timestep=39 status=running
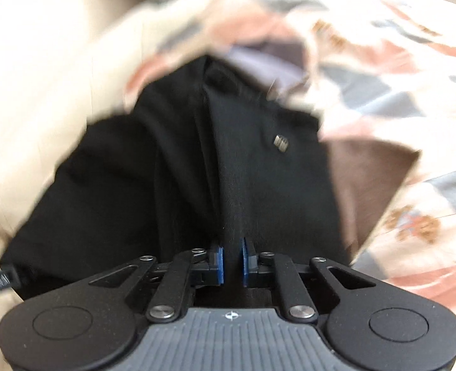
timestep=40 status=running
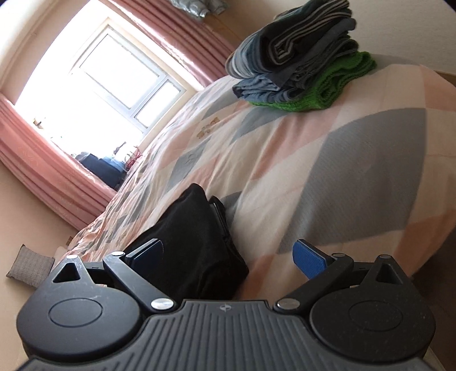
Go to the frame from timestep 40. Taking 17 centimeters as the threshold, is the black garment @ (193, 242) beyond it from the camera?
Yes

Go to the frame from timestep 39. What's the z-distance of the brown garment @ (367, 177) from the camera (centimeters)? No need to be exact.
I'd say 25 centimeters.

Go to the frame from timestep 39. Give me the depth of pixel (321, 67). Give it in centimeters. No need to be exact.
Close to 34 centimeters.

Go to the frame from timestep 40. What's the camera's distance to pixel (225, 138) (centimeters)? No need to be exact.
Approximately 46 centimeters.

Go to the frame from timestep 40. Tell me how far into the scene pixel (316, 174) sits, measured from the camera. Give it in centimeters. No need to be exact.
The depth is 20 centimeters.

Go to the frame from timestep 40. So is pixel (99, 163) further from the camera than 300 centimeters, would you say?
No

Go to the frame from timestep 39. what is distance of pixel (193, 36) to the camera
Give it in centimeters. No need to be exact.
Depth: 39 centimeters.

